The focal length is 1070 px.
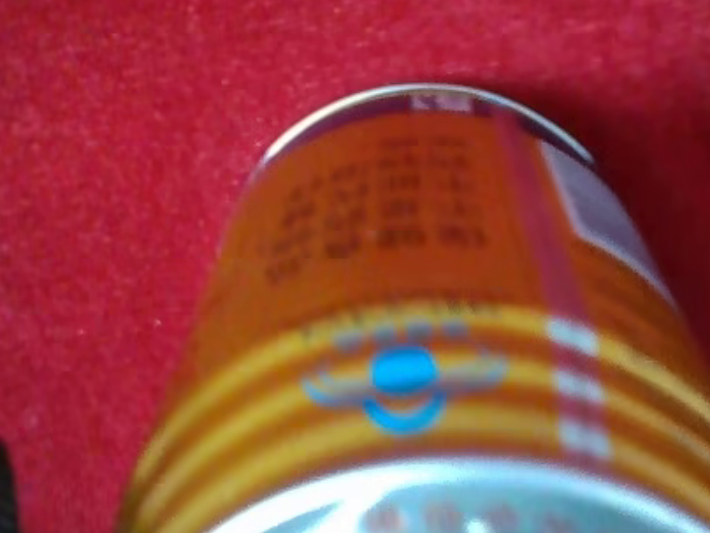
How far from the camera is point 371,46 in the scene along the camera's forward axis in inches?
6.13

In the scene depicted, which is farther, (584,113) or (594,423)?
(584,113)

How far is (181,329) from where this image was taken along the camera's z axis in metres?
0.18

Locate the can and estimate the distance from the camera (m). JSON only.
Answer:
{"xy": [445, 391], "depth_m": 0.082}

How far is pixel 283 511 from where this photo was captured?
7.8 centimetres

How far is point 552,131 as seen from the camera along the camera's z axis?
5.98 inches

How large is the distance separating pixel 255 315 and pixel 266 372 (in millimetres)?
11

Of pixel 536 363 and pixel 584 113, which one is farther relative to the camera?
pixel 584 113

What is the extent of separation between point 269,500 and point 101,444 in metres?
0.11

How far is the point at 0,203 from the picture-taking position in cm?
16.8

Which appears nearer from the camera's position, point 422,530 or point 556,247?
point 422,530

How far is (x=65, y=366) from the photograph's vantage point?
0.588ft

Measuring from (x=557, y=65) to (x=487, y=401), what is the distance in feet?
0.28

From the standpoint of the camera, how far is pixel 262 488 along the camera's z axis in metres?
0.08

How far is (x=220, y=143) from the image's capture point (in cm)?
16.3

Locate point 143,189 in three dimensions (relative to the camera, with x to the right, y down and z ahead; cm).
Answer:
(-3.3, -1.2, 16.6)

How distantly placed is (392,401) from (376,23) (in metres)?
0.09

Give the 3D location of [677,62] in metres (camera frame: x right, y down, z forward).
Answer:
(0.047, -0.030, 0.155)
